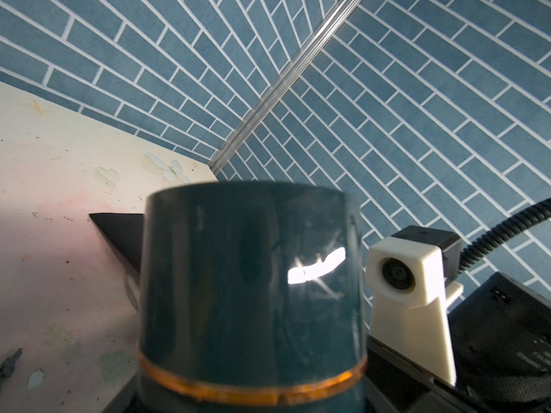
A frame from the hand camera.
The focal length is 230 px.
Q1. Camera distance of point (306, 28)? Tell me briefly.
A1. About 68.4 centimeters from the camera.

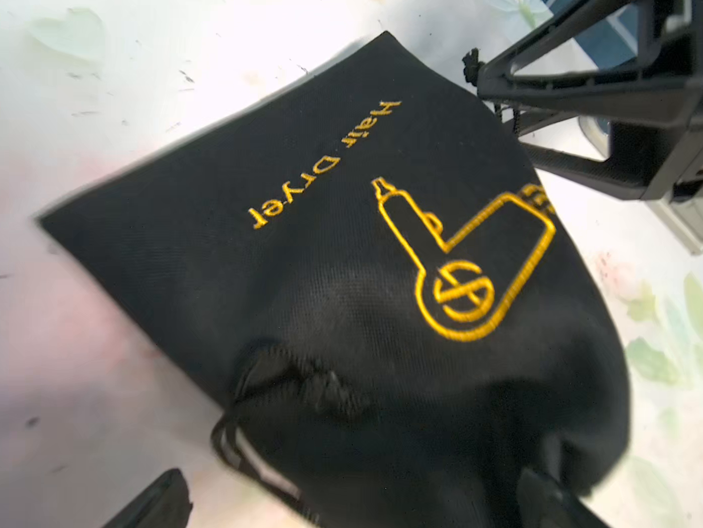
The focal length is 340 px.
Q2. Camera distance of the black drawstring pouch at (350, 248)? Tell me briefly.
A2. About 13.9 centimeters from the camera.

